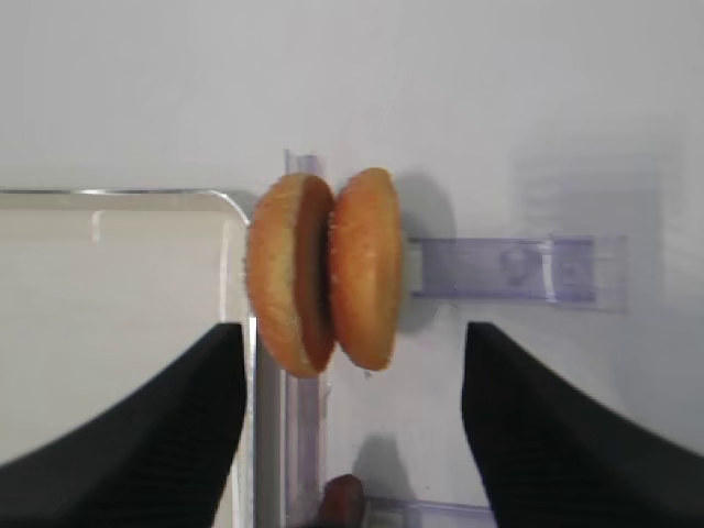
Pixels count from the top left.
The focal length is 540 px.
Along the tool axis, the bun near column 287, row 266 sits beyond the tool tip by 83 millimetres.
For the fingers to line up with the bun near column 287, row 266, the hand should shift 25 millimetres left.
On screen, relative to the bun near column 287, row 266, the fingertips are lower.
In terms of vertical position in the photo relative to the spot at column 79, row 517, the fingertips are further up.
